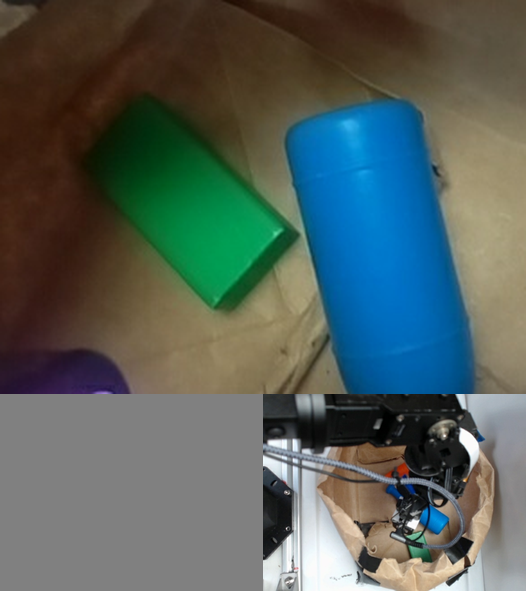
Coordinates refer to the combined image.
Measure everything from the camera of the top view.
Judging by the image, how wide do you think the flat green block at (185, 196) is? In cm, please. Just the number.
3.1
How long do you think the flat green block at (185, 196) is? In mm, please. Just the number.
63
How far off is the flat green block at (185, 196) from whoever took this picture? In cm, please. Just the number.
16.3
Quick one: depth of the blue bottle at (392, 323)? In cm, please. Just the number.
13.0
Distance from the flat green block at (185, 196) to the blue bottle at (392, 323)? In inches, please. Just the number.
2.7
